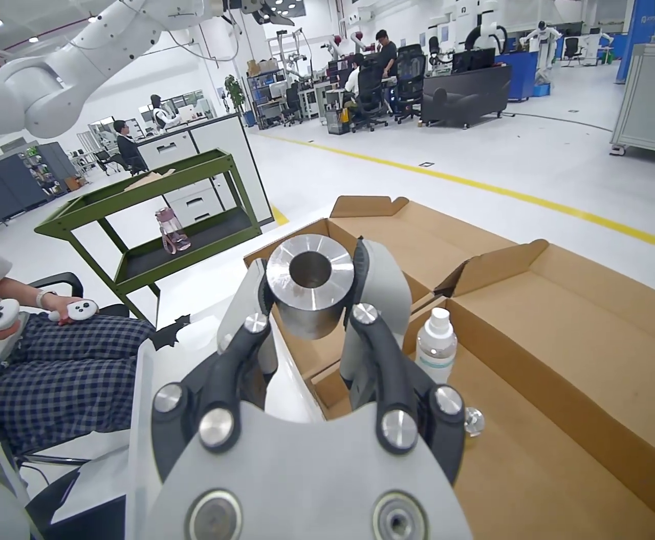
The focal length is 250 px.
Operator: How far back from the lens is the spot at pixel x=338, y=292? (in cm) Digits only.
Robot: 11
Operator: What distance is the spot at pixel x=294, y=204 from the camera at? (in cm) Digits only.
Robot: 233
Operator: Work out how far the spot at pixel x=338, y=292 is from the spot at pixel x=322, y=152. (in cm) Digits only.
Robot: 381
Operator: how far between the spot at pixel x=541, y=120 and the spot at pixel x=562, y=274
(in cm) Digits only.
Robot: 402
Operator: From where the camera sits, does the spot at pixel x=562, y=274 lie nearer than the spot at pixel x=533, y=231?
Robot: yes
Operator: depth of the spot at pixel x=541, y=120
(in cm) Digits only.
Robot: 290
